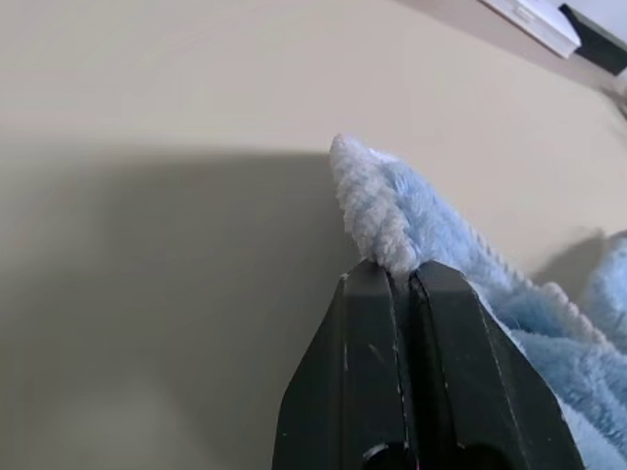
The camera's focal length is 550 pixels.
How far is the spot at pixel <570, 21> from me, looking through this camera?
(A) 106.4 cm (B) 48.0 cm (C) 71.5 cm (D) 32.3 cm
(C) 71.5 cm
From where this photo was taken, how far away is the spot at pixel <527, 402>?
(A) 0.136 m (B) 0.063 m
(B) 0.063 m
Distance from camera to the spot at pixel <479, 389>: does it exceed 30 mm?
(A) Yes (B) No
(A) Yes
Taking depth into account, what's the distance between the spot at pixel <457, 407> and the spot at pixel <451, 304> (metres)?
0.018 m
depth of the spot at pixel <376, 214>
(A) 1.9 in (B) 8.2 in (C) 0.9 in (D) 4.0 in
(D) 4.0 in
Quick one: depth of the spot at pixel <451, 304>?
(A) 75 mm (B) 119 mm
(A) 75 mm
